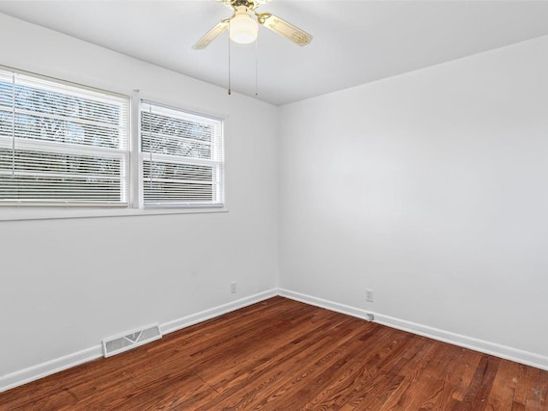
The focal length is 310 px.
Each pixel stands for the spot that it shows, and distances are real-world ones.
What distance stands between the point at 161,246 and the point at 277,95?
7.21ft

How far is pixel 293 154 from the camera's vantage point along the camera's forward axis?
4.01 metres

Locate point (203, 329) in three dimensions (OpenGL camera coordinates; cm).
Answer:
(-71, -125, -311)

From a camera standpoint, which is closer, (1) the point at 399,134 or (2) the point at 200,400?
(2) the point at 200,400

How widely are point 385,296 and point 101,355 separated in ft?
8.77

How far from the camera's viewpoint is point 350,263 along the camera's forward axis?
11.4ft

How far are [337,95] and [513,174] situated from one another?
1927 millimetres

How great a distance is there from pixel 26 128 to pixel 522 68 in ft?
12.5

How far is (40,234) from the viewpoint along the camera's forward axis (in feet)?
7.51

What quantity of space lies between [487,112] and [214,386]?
3048mm

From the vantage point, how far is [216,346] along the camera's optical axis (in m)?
2.75

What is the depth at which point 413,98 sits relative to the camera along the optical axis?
3.00 metres

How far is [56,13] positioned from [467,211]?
351 centimetres

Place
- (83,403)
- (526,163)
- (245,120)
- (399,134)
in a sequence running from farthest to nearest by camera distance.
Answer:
1. (245,120)
2. (399,134)
3. (526,163)
4. (83,403)

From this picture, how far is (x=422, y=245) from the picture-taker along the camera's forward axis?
2.96m

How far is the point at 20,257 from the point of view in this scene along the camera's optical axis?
2212mm

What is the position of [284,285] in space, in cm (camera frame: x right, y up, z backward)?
(14, -107, -416)

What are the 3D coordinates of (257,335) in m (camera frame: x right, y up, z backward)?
(-0.16, -1.25, -2.98)

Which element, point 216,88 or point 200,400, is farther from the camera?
point 216,88

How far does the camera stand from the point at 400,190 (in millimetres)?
3094

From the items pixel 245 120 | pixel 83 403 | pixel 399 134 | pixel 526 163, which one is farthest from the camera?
pixel 245 120

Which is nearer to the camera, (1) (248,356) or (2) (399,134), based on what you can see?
(1) (248,356)

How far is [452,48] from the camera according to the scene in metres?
2.55
